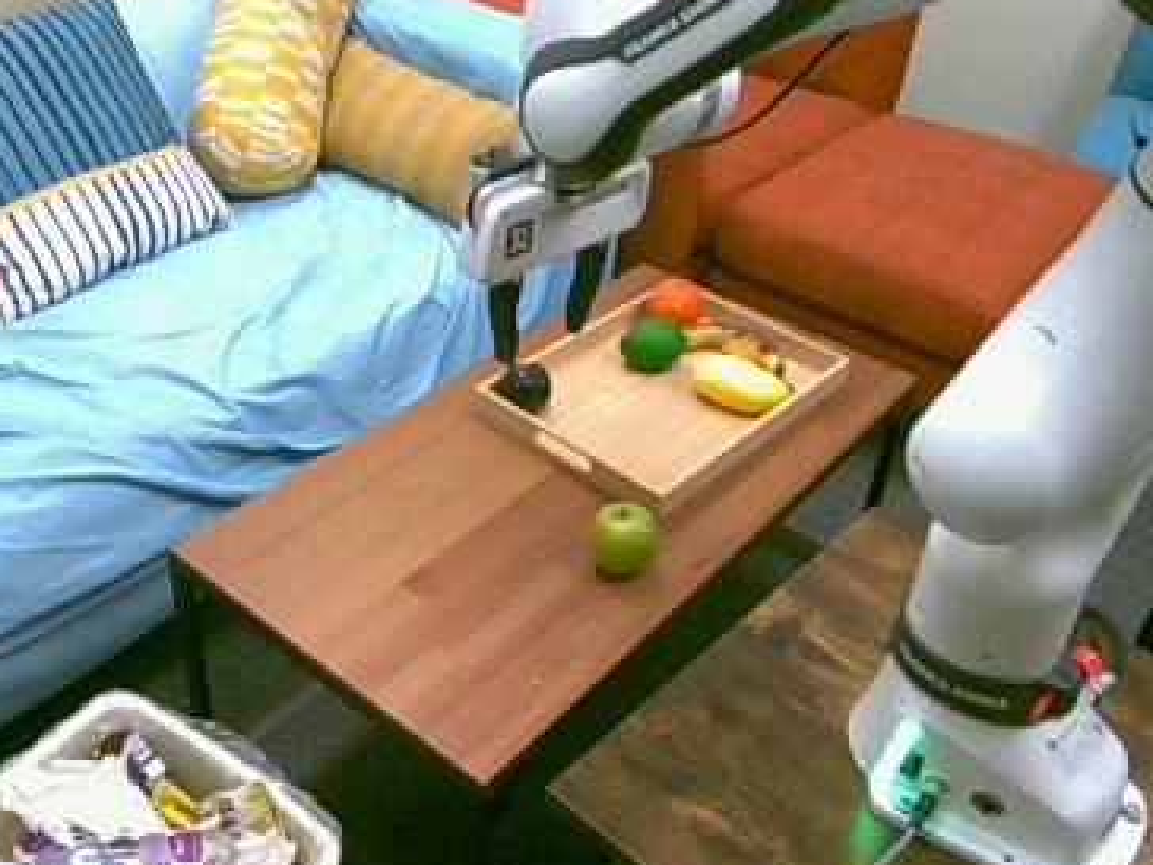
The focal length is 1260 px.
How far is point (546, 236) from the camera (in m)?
1.050
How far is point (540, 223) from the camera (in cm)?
103.9
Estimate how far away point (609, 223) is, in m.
1.102
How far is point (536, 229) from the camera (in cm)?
103.8
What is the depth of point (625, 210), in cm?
111.0
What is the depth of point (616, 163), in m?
0.868
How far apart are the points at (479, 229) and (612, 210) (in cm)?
15.3
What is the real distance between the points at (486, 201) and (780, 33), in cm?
29.7
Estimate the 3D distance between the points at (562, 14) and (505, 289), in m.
0.233
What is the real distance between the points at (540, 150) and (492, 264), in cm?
14.9
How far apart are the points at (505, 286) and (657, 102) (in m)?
0.269
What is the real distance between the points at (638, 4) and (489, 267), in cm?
23.1
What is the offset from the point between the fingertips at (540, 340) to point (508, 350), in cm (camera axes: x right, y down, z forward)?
-3.1, 1.0, -3.6
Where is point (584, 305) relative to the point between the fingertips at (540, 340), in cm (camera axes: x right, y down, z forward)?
4.1, -3.2, 0.1
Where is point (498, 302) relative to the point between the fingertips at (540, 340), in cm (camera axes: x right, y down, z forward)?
-4.1, -2.9, -6.3
